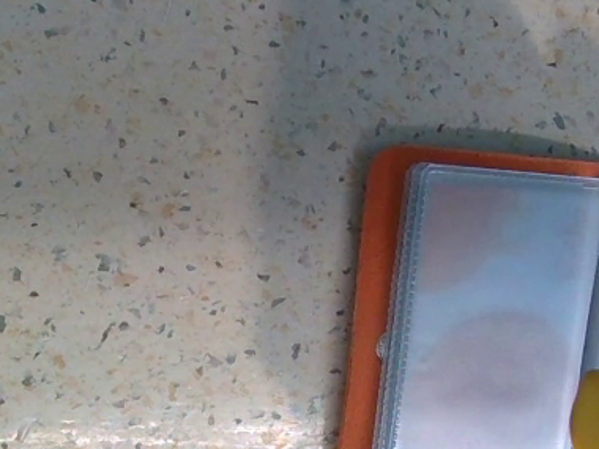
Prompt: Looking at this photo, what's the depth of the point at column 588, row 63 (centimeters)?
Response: 17.5 cm.

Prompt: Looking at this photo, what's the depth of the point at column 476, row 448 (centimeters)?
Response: 17.0 cm.

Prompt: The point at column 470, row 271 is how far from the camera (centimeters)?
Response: 16.2 cm.

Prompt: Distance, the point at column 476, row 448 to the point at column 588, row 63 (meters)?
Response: 0.110 m.

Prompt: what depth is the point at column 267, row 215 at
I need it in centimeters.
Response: 15.4 cm.

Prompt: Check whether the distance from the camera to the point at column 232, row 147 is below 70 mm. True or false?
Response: False.

